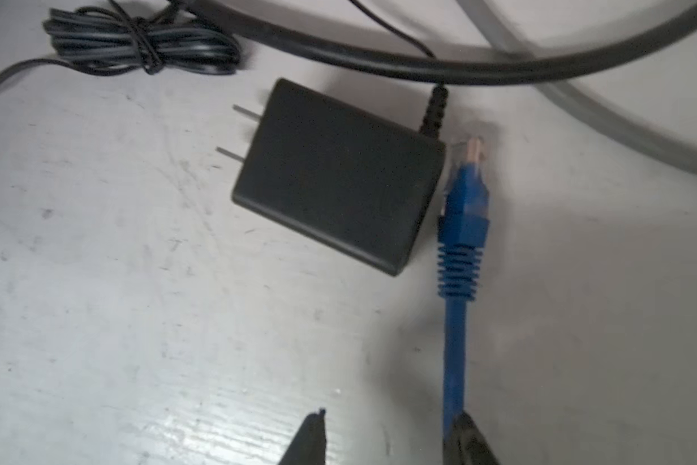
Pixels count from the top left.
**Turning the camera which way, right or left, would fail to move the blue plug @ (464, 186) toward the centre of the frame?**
left

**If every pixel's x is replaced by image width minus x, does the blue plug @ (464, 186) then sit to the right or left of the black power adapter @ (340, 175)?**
left

